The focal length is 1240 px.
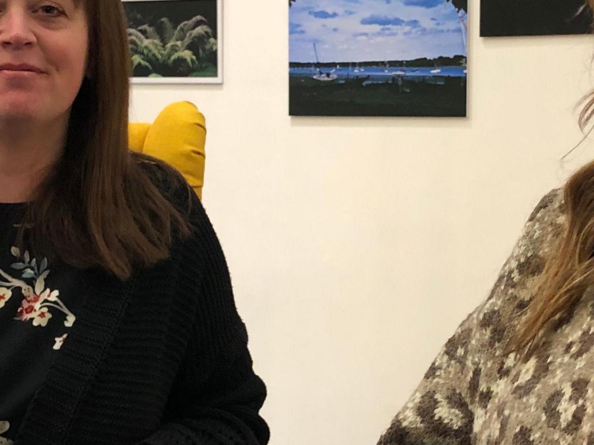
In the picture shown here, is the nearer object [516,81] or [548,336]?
[548,336]

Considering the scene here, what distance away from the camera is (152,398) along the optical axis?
5.54 ft

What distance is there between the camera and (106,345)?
166 cm

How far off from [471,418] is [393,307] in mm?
1718

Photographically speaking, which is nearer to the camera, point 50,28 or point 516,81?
point 50,28

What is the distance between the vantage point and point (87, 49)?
176 cm

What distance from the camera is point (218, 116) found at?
10.2 ft

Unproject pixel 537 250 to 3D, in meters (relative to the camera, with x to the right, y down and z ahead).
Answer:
(0.24, 0.03, 1.22)

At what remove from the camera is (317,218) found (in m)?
3.00

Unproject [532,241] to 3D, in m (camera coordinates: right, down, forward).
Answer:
(0.24, 0.02, 1.23)

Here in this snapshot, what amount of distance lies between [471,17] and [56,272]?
1.36 meters

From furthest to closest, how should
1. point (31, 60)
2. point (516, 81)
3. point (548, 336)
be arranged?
point (516, 81), point (31, 60), point (548, 336)

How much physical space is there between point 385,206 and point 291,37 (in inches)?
18.3

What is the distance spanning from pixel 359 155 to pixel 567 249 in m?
1.78

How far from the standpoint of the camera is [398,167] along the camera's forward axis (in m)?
2.87

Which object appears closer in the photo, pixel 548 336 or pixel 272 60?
pixel 548 336

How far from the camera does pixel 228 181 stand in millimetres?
3115

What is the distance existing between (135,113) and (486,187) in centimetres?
100

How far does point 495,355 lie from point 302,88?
1841 mm

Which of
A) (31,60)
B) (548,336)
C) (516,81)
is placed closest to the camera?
(548,336)

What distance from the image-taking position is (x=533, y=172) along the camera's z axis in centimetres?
271

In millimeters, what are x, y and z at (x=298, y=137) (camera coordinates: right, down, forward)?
(5, -207, 2997)

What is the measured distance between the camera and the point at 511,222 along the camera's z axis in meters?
2.75
